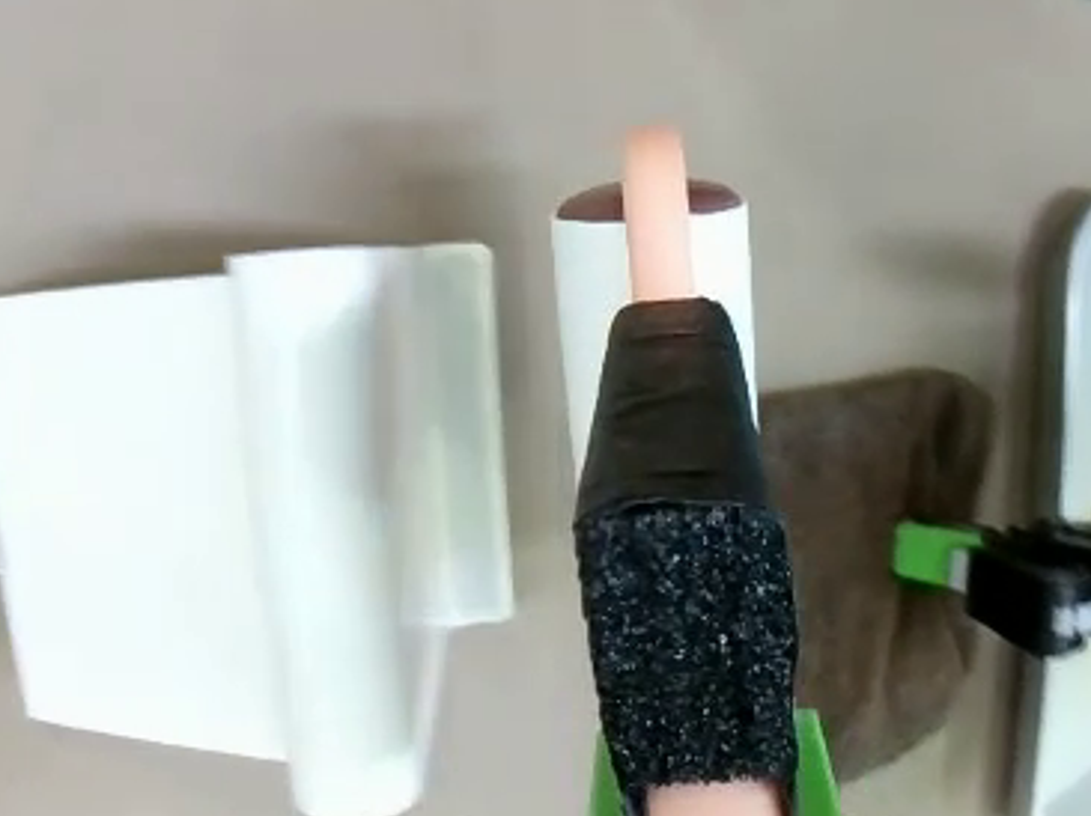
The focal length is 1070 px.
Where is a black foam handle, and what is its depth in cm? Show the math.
Position in the image: (672, 427)
Endpoints: (596, 410), (748, 400)
Size in the image = sqrt((748 - 596)^2 + (410 - 400)^2) = 152 px
Actual size ≈ 1.7 cm
Depth = focal length * actual size / size in the image = 1070 * 1.7 / 152 = 12.0 cm
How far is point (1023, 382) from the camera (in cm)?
48.6
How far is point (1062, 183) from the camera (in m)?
0.48
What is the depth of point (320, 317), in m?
0.17
